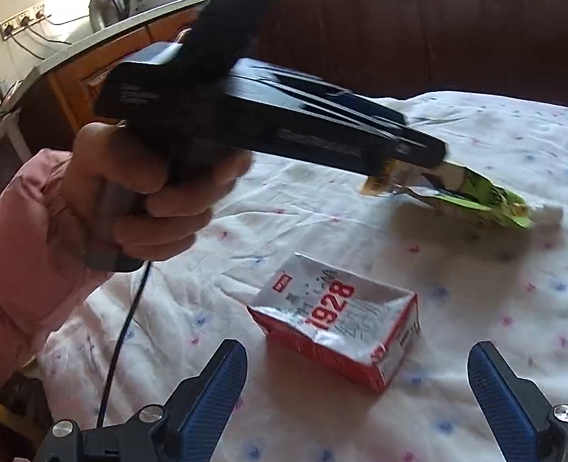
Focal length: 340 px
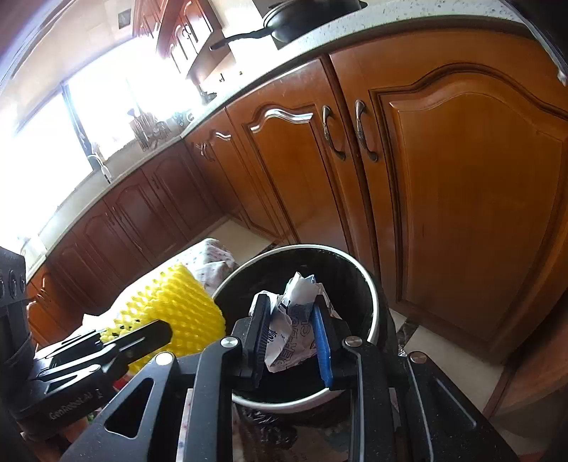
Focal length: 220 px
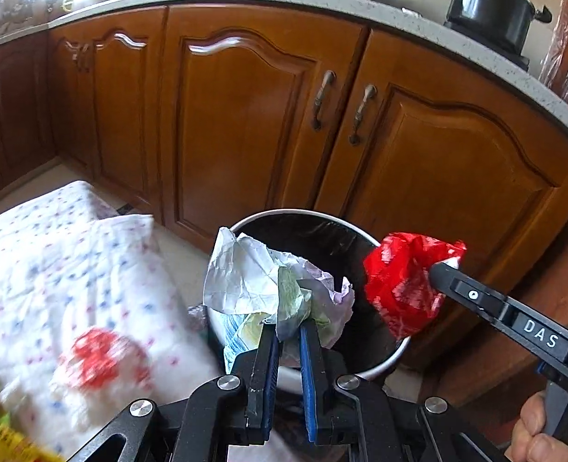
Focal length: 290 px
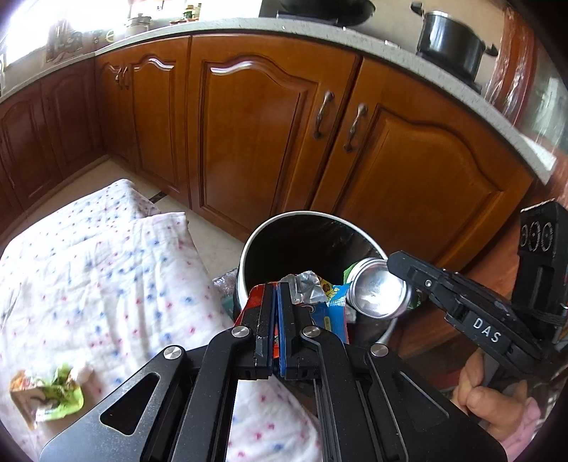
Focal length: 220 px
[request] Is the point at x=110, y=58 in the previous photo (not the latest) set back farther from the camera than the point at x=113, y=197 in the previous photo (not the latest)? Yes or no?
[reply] no
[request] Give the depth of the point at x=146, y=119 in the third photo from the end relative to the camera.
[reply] around 1.306 meters
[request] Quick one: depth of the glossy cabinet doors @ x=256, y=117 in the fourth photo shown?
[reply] around 0.472 meters
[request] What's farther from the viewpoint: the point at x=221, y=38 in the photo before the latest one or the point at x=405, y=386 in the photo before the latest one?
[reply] the point at x=405, y=386 in the photo before the latest one
